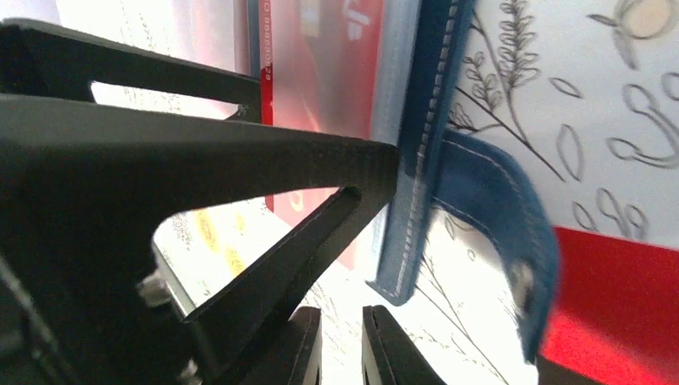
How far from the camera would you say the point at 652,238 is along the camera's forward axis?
0.230 ft

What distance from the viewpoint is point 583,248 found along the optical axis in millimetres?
80

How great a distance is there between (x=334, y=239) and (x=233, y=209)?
138 millimetres

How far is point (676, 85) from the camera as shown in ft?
0.202

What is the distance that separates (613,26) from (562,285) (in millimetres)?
54

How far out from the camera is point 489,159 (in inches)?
3.53

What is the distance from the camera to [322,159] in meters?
0.076

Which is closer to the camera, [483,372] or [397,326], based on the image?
[397,326]

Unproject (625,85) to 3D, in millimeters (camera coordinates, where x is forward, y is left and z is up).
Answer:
(66, -51, 19)

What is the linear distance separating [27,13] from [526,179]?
0.564 metres

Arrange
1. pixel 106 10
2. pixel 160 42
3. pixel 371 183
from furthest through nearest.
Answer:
1. pixel 106 10
2. pixel 160 42
3. pixel 371 183

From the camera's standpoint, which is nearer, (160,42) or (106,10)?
(160,42)

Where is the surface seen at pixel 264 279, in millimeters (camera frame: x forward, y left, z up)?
(82, 16, -19)

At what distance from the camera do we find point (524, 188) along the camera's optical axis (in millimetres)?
85

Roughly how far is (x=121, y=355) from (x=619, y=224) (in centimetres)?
9.1

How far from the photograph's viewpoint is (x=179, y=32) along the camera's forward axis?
0.643 feet

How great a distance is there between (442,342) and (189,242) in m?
0.235

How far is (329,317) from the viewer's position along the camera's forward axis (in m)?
0.168

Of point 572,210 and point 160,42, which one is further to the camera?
point 160,42

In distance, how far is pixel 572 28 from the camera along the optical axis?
0.070m

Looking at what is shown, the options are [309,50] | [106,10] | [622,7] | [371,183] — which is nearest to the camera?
[622,7]

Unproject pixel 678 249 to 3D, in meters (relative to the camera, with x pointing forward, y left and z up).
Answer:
(0.068, -0.062, -0.010)

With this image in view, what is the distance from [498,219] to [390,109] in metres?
0.040
